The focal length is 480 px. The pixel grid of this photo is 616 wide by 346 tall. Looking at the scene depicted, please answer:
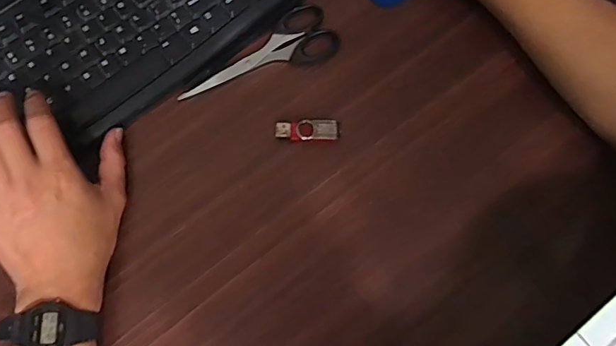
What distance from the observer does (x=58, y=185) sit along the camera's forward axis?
12.97 inches

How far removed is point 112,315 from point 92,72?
205 millimetres

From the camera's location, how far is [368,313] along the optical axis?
0.40 metres

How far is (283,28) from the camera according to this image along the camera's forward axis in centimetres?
44.2

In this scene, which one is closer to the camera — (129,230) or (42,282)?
(42,282)

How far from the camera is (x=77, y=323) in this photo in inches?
12.92

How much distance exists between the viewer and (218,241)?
404 millimetres

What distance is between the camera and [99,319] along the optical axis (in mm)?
365

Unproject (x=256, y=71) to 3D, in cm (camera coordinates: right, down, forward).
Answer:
(-4.8, -9.3, 43.6)

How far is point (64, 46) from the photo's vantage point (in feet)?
1.31

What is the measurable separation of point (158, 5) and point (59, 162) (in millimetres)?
174

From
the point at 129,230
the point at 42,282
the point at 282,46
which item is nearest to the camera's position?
the point at 42,282

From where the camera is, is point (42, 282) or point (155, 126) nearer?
point (42, 282)

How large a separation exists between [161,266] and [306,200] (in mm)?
131

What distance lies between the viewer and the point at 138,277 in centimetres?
38.2

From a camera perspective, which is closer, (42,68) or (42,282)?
(42,282)

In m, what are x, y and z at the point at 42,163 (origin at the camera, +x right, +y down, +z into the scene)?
(-0.194, -0.006, 0.328)

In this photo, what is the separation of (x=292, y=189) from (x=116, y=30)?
0.697 feet

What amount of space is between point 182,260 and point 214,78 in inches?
6.42

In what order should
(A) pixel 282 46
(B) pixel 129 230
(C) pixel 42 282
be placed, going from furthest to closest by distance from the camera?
(A) pixel 282 46 → (B) pixel 129 230 → (C) pixel 42 282

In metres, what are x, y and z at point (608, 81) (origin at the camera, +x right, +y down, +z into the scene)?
(0.226, -0.072, 0.401)

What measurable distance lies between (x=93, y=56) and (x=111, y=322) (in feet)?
0.74

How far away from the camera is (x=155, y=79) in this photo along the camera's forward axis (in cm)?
40.7
